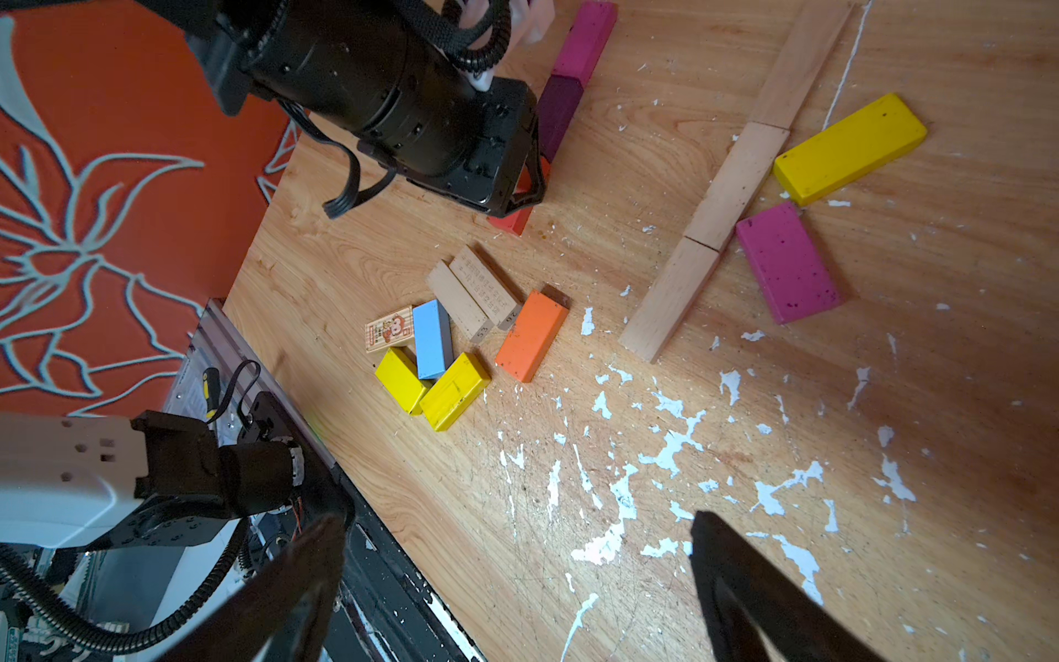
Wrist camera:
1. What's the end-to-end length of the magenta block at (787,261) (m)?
0.06 metres
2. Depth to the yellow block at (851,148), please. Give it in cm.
20 centimetres
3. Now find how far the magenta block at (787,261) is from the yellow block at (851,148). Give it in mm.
66 millimetres
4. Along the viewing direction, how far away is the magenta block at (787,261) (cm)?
21 centimetres
